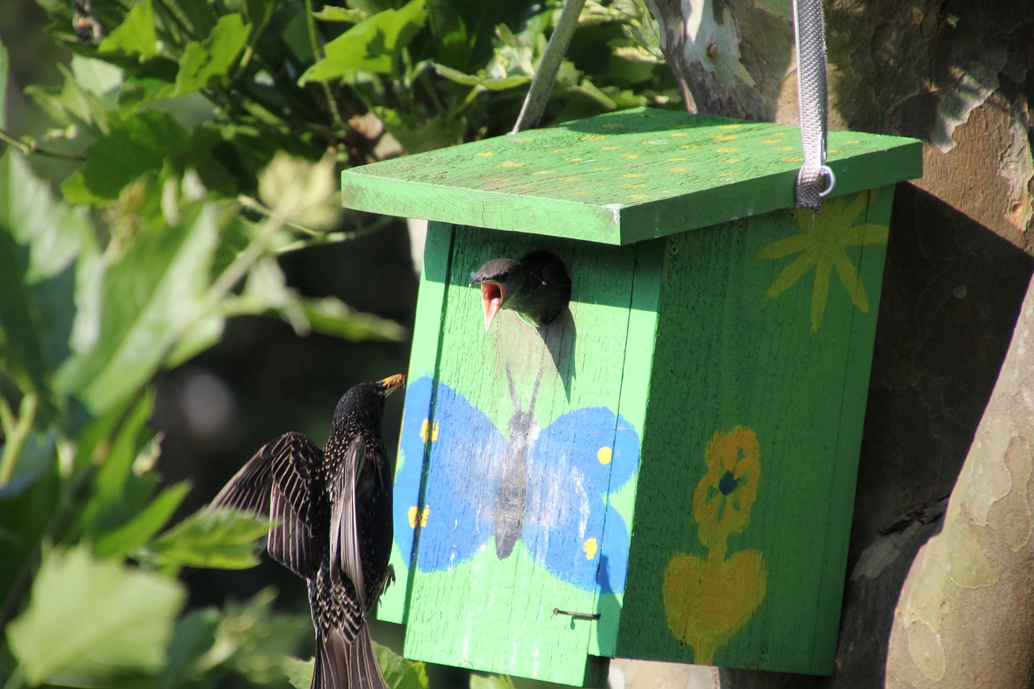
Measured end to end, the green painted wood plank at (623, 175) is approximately 12.0 inches.
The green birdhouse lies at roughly 35.5 inches from the camera.
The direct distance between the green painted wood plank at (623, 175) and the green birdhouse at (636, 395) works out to 4.7 inches.
